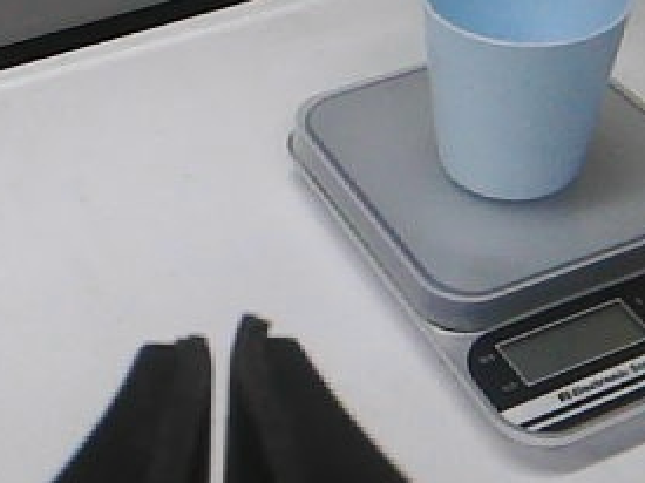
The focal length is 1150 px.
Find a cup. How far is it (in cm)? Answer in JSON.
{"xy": [526, 19], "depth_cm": 46.2}
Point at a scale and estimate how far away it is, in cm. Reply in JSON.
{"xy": [620, 296], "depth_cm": 43.6}
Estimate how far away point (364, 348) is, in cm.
45.4
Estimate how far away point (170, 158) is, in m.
0.559
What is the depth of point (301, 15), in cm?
65.3
